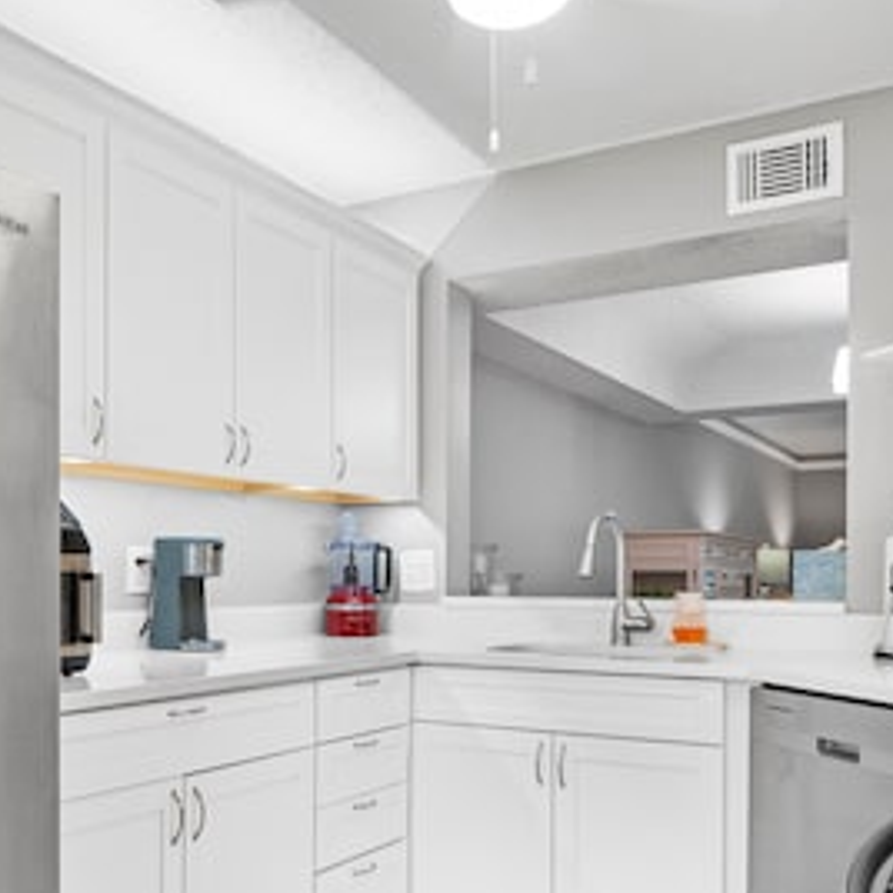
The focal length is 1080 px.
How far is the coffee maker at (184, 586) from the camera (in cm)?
270.5
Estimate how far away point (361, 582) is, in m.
3.466
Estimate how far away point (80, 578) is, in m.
2.033
